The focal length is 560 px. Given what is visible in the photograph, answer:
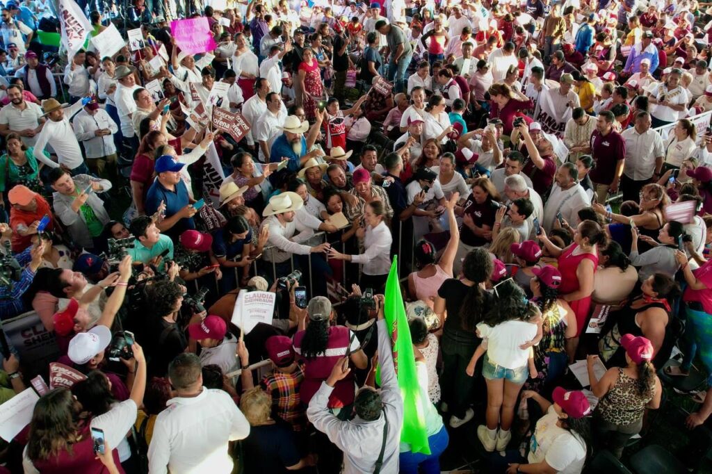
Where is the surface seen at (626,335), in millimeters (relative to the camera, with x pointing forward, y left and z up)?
(3744, -1798, -655)

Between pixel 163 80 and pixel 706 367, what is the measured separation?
792 cm

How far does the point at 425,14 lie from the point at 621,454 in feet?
37.1

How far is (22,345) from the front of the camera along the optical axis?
430 centimetres

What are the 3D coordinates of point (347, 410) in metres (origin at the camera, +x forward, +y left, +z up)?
(3.37, 0.05, -1.04)

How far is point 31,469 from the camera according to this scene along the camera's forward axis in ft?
9.80

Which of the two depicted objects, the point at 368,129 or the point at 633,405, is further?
the point at 368,129

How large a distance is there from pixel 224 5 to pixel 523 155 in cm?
1149

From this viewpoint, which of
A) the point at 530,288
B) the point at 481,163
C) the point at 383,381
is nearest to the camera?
the point at 383,381

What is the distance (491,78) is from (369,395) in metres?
8.61

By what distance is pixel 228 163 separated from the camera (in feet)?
26.3

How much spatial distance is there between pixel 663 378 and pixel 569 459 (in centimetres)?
174

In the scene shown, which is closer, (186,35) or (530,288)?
(530,288)

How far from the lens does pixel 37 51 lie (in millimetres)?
12438

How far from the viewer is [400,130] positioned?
7664 mm

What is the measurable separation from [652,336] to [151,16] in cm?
1349

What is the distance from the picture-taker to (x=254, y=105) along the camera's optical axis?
295 inches

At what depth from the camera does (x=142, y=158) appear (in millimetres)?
5707

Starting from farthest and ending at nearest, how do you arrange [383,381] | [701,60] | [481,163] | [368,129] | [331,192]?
1. [701,60]
2. [368,129]
3. [481,163]
4. [331,192]
5. [383,381]

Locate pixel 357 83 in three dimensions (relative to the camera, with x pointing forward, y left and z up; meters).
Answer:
(12.30, -0.02, 3.35)

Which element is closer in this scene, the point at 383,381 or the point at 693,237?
the point at 383,381

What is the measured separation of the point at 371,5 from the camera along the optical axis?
48.4ft

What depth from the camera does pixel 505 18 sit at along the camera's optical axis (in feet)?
45.8
